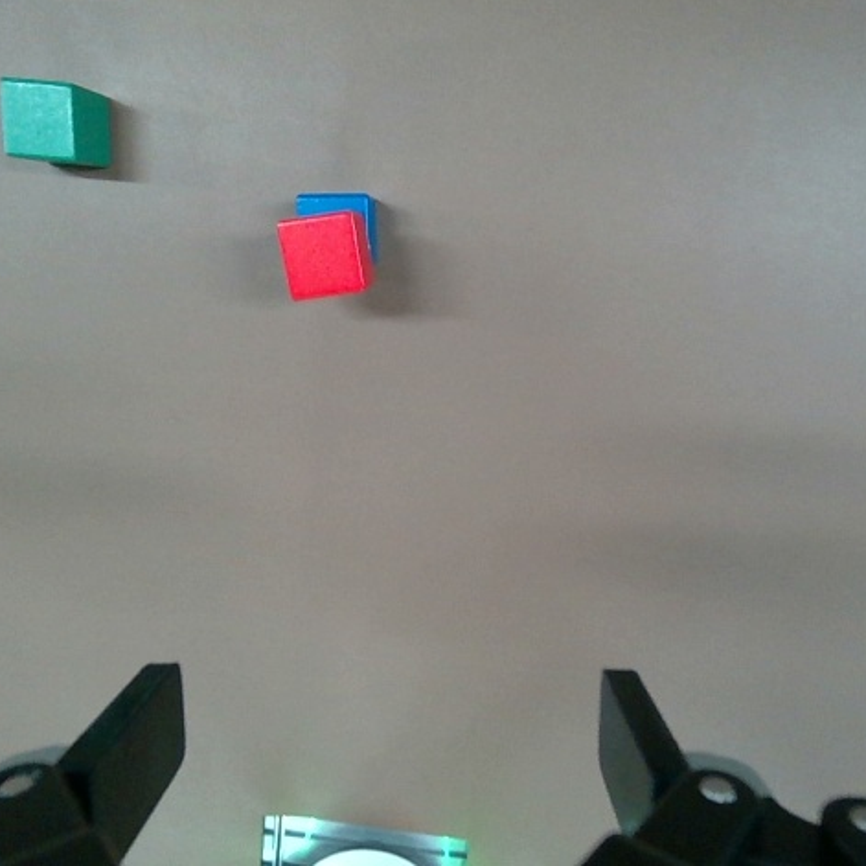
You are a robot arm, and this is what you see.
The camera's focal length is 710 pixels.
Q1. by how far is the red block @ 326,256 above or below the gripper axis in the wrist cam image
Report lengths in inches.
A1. up 5.2

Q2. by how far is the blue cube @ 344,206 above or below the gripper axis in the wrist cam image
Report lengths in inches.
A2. up 6.8

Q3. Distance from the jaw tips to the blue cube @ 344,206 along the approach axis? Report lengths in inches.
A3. 13.6

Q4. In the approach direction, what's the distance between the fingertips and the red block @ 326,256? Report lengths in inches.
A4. 11.8

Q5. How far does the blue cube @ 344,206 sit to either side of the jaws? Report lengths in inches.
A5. left 2.2

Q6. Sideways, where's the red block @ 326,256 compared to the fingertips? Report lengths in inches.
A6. left 2.4

